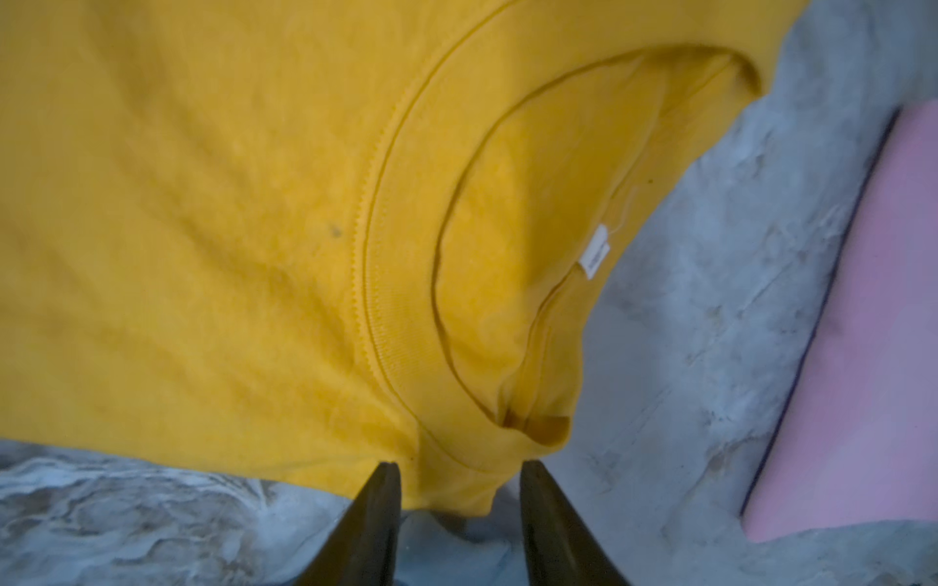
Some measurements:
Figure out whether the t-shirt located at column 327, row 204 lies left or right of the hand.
Left for the t-shirt located at column 327, row 204.

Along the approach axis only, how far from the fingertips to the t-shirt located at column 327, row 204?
2.5cm more.

